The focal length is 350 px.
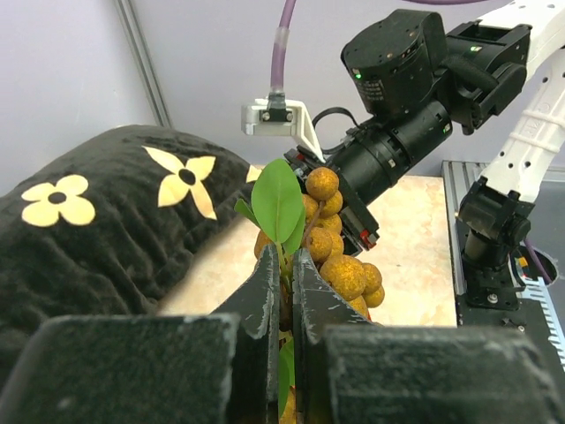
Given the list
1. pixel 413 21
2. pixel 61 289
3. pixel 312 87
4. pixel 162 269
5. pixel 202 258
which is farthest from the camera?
pixel 312 87

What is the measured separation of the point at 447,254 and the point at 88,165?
1.982 ft

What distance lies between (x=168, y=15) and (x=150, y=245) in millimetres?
558

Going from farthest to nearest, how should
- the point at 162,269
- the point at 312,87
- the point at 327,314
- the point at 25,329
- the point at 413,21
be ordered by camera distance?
the point at 312,87, the point at 162,269, the point at 25,329, the point at 413,21, the point at 327,314

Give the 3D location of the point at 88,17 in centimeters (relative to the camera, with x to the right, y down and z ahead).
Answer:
(-41.7, -41.0, 71.7)

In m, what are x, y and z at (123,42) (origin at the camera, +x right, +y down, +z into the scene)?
(-0.387, -0.400, 0.806)

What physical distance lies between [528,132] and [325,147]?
477 millimetres

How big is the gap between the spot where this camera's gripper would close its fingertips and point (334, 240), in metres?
0.06

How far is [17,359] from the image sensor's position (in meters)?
0.35

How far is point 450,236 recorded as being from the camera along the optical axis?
628mm

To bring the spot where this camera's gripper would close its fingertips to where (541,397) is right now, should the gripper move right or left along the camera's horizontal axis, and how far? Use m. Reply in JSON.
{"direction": "right", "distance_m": 0.022}

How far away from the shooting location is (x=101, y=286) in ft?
1.44

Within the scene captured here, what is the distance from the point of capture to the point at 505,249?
1.676 ft

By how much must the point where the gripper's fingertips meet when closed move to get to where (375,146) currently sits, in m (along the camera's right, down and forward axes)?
(0.073, -0.075, 0.139)

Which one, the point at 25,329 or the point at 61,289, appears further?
the point at 61,289

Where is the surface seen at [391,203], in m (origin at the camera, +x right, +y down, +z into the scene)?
(0.217, -0.019, 0.717)

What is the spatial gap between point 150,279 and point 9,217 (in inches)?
7.63

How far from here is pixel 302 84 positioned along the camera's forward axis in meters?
0.79

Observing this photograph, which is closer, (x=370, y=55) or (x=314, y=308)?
(x=314, y=308)

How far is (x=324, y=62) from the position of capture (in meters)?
0.74

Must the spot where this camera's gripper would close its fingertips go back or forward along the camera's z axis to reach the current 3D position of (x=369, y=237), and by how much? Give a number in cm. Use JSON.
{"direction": "forward", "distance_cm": 14.7}

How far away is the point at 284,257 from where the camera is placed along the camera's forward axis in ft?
0.43

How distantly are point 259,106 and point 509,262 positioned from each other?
50.8 cm

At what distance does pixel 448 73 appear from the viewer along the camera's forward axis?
0.27m

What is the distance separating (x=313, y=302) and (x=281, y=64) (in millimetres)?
202

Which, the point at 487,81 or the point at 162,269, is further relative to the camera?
the point at 162,269

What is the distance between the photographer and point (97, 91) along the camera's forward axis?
75.5 cm
